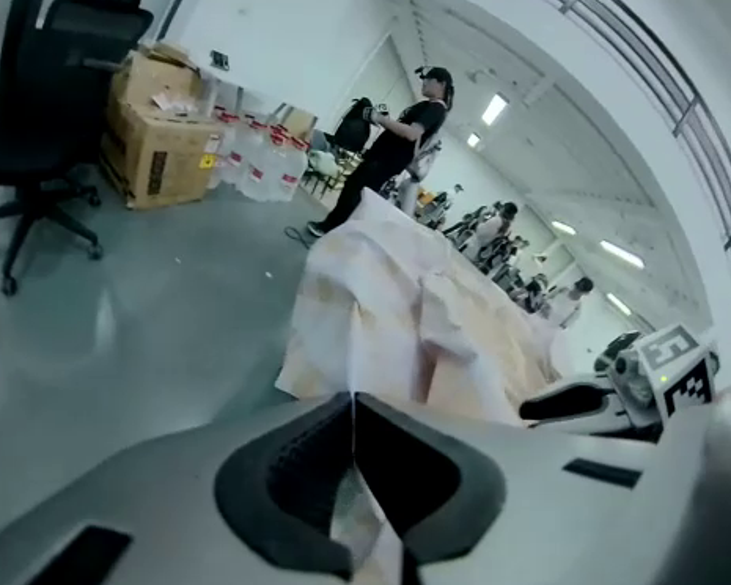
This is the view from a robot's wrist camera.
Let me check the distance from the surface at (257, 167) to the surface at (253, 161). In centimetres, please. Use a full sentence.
The straight-line distance between the surface at (257, 167) and the surface at (253, 161) is 5.7 centimetres.
